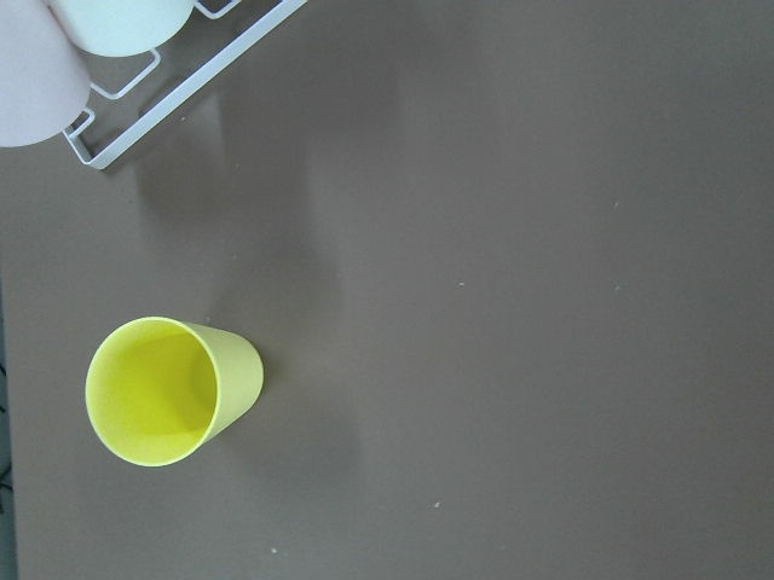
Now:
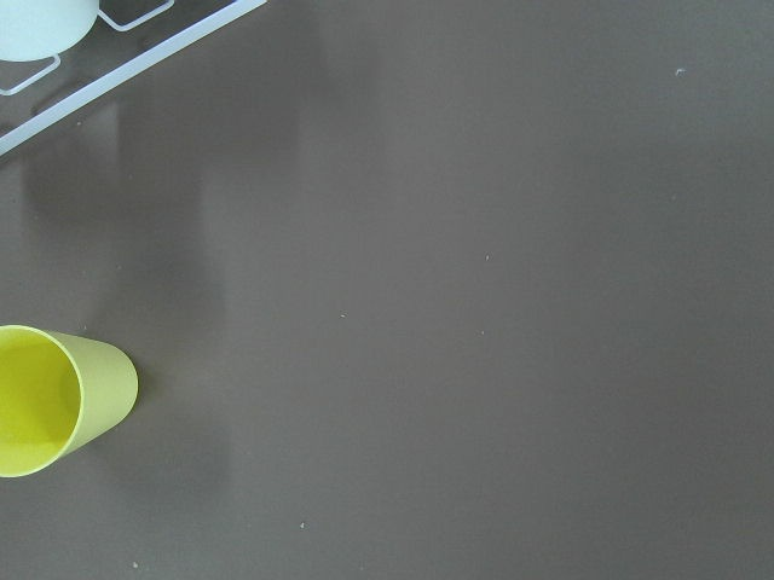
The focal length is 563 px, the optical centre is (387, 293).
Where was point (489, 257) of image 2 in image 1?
[620, 209]
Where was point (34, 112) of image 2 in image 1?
[141, 113]
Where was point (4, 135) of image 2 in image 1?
[116, 139]
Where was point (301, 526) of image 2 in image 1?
[437, 507]
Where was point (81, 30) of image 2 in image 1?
[178, 22]
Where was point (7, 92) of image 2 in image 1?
[114, 96]
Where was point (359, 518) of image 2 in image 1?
[498, 498]
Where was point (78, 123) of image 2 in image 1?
[182, 118]
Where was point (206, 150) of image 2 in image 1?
[307, 129]
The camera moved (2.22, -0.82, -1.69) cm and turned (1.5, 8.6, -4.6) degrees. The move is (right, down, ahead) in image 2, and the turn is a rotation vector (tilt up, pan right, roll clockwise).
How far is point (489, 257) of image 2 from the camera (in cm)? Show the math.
Same point in image 1: (620, 209)
Lens distortion: small
With the camera's turn undone = (620, 209) rotated by (-1.5, -8.6, 4.6) degrees = (531, 242)
Disparity in x = 531 - 489 = 42 px
Pixels from centre = 531 - 387 = 144 px
Depth = (focal length · move right - pixels from centre · move ahead) / disparity = (563 · 2.22 - 144 · (-1.69)) / 42 = (1249.86 - (-243.36)) / 42 = 1493.22 / 42 = 35.6 cm
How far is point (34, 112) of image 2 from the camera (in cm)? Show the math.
Same point in image 1: (141, 113)
Lens distortion: small
With the camera's turn undone = (141, 113) rotated by (-1.5, -8.6, 4.6) degrees = (52, 91)
Disparity in y = 91 - 112 = -21 px
Pixels from centre = 91 - 293 = -202 px
Depth = (focal length · move down - pixels from centre · move ahead) / disparity = (563 · (-0.82) - (-202) · (-1.69)) / (-21) = (-461.66 - 341.38) / (-21) = -803.04 / (-21) = 38.2 cm
